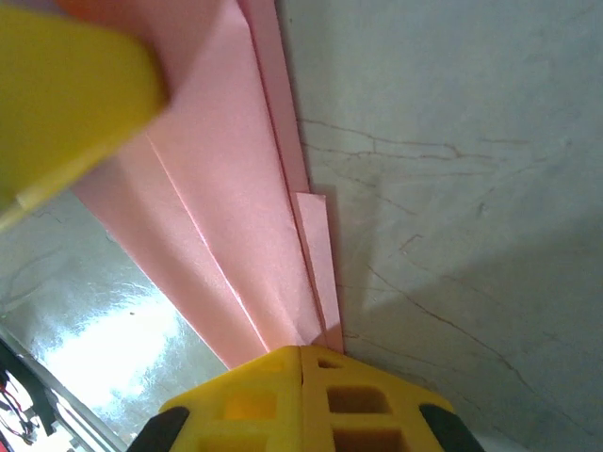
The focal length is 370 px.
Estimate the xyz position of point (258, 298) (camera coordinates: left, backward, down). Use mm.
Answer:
(10, -92, 18)

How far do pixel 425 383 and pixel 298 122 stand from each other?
0.06 m

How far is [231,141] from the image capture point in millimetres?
76

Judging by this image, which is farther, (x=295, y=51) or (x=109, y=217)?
(x=109, y=217)

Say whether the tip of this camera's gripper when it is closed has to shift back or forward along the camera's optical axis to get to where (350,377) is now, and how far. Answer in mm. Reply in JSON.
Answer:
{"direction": "back", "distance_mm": 20}

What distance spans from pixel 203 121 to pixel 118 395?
6.96 inches

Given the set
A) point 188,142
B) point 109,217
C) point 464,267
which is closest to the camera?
point 464,267

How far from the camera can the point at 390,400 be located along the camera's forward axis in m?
0.07

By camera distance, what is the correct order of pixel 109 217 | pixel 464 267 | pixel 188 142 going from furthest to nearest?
pixel 109 217
pixel 188 142
pixel 464 267

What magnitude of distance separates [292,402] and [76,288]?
141 millimetres

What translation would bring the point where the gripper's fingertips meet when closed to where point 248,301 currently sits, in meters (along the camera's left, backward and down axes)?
(0.014, -0.002, -0.016)

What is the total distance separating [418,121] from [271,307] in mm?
55

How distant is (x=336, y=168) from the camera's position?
6.7 cm

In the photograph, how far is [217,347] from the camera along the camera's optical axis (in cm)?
11.5

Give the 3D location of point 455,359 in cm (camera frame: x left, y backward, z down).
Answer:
(-2.9, -6.8, 2.5)

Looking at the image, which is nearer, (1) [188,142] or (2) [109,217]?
(1) [188,142]

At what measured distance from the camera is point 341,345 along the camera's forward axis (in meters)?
0.08

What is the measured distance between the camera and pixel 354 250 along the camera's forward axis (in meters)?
0.07

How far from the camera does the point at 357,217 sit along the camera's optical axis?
0.07 m

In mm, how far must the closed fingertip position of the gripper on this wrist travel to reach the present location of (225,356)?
32

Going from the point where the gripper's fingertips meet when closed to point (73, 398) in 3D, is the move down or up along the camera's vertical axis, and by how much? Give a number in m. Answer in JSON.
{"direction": "down", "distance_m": 0.083}

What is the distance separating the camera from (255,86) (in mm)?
67

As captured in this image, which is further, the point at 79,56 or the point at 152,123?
the point at 152,123

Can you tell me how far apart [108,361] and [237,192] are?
0.481 ft

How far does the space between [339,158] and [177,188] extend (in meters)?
0.05

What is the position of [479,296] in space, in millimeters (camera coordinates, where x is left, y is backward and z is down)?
(-30, -61, 11)

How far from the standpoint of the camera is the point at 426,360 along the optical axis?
0.07 meters
